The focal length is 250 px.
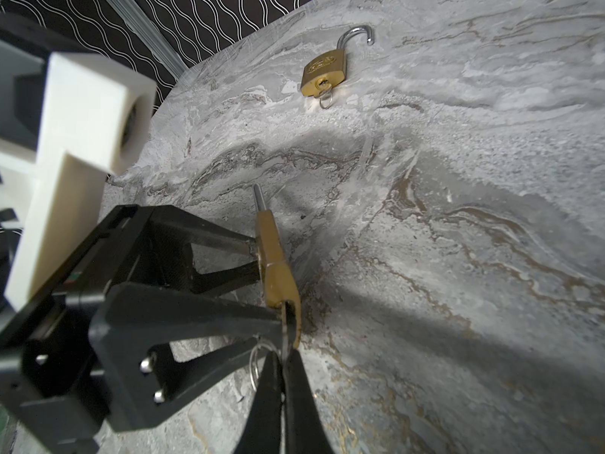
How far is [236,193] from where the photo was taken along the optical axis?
26.4cm

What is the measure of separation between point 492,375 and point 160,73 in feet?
2.84

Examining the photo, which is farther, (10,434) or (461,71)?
(10,434)

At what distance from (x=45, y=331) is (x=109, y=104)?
0.08 metres

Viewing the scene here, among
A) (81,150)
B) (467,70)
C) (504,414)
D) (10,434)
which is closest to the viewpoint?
(81,150)

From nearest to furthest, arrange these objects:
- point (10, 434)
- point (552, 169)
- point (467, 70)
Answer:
point (552, 169)
point (467, 70)
point (10, 434)

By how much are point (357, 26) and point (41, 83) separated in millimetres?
337

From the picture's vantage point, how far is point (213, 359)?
12.0 cm

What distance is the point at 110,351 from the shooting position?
0.272ft

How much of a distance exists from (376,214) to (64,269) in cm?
16.8

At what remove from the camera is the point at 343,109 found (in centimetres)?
24.3

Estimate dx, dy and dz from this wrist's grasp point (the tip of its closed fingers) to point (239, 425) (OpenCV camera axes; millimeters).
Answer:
(-28, 61, 54)

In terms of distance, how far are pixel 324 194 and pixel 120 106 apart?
148 millimetres

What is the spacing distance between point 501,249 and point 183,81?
0.72 metres

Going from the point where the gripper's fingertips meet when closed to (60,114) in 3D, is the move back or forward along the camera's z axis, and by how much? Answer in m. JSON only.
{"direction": "back", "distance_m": 0.028}

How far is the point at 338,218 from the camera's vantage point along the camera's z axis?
0.609 ft

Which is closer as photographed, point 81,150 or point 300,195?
point 81,150

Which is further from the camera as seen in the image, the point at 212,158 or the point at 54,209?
the point at 212,158

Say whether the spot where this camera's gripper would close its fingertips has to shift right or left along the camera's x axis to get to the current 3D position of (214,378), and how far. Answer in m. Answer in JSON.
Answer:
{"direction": "left", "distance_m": 0.032}

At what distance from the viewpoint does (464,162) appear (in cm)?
16.1

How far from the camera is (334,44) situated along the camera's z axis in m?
0.31

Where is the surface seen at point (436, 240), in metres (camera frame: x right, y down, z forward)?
(0.073, 0.007, 0.147)

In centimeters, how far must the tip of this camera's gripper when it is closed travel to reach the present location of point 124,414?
6.8

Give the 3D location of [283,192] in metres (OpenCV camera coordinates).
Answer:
(-0.019, -0.030, 0.228)

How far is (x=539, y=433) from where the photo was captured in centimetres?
10.0

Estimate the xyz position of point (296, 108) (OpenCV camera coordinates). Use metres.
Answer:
(-0.009, -0.127, 0.286)

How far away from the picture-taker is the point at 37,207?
0.08 m
